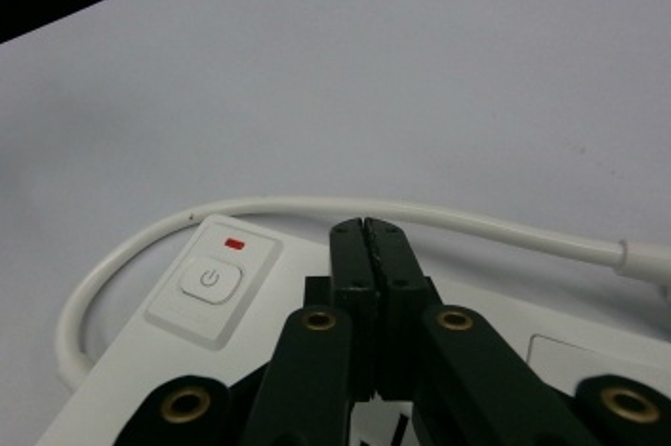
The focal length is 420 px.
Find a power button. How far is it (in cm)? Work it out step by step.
Location: (210, 277)
Endpoints: (202, 300), (217, 261)
Apparent span = √((217 - 202)² + (300 - 261)²) = 42 px
True span ≈ 1.2 cm
Distance from the camera = focal length × true span / apparent span = 420 × 1.2 / 42 = 12.0 cm
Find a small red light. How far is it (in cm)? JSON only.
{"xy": [237, 244], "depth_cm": 12.9}
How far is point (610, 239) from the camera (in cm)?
14.1
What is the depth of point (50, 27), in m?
0.33
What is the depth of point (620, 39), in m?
0.21
